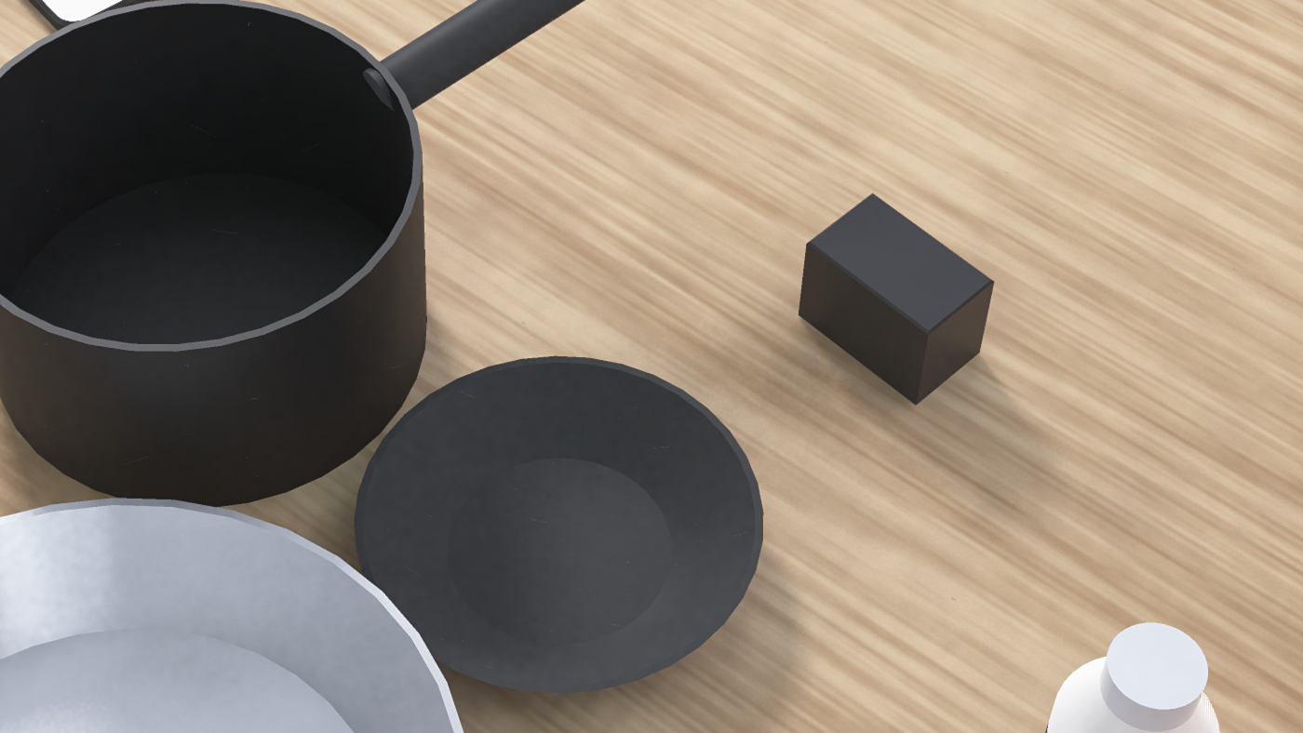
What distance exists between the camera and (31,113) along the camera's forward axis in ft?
3.073

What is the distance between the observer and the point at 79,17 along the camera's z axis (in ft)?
3.460

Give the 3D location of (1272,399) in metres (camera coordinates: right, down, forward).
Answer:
(0.237, 0.013, 0.955)

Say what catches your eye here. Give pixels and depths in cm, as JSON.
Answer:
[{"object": "plate", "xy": [560, 524], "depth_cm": 90.6}]

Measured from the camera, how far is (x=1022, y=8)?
1084 millimetres

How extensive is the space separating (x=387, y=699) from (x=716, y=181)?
11.15 inches

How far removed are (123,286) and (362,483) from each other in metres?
0.148

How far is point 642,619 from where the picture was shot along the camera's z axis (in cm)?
88.0

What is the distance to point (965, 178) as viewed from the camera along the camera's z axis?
1.022 metres

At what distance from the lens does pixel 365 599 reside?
839 millimetres

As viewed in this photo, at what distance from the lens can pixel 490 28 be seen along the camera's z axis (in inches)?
36.50

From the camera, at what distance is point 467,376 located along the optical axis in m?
0.921

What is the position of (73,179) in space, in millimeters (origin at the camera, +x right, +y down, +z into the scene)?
(-225, -73, 976)

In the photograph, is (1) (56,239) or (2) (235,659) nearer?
(2) (235,659)

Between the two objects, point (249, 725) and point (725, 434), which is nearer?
point (249, 725)

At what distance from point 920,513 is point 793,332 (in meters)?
0.095

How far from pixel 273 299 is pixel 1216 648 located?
377 mm

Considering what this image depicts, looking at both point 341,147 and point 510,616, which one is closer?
point 510,616
